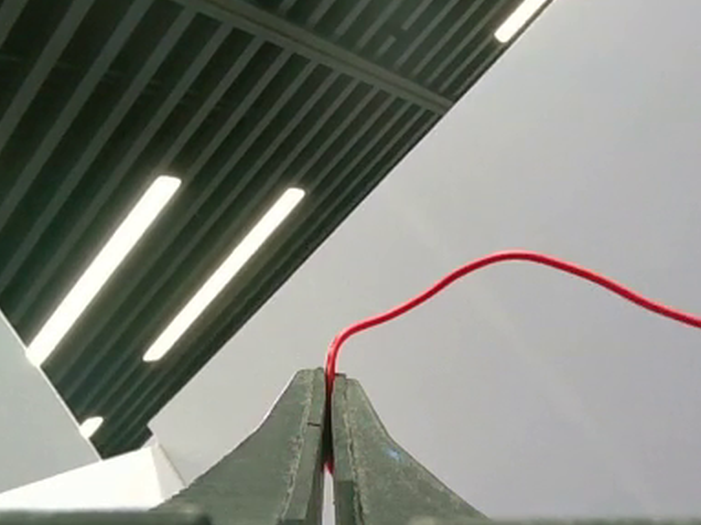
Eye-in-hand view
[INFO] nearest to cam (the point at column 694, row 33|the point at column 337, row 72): The point at column 694, row 33.
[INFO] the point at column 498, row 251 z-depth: 61 cm.
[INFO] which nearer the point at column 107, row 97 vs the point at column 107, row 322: The point at column 107, row 97.
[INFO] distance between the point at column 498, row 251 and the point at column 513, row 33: 256 cm.
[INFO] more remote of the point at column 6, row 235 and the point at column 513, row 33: The point at column 513, row 33.
